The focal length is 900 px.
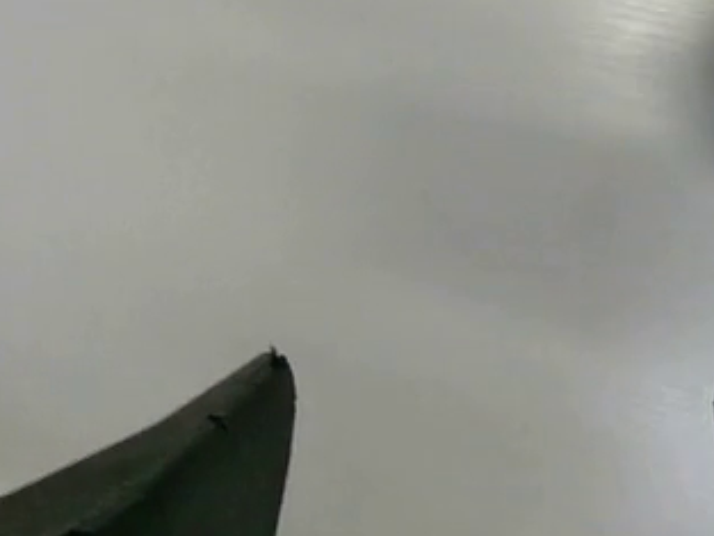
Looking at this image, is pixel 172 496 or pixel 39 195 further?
pixel 39 195

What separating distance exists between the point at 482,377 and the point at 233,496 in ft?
1.13

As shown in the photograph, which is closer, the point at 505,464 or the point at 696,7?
the point at 696,7

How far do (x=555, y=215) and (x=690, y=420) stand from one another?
12.1 centimetres

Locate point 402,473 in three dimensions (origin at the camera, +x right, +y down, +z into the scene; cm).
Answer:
(2.5, 10.9, 48.5)

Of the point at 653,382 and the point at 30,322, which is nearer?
the point at 653,382

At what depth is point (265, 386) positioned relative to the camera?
0.14 metres

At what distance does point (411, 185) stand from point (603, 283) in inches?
4.17

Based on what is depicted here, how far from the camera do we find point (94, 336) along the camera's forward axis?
0.53m

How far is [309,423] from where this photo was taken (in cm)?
49.8

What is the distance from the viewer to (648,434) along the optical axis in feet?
1.42

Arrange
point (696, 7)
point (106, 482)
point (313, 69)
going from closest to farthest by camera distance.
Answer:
point (106, 482)
point (696, 7)
point (313, 69)

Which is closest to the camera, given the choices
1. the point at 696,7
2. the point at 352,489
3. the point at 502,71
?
the point at 696,7

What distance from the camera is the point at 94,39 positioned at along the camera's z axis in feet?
1.61

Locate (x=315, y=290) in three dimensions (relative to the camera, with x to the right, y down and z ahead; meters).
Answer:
(-0.020, 0.012, 0.478)

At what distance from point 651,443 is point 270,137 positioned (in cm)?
24.6

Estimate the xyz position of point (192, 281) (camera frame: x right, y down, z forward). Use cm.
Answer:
(-8.5, 0.7, 50.2)

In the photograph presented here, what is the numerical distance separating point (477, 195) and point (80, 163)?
217 mm

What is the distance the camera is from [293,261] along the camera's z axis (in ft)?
1.57

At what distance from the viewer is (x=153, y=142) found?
19.34 inches

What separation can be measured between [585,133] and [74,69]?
0.884 ft

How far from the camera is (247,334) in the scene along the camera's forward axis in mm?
498

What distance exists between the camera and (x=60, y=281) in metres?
0.53
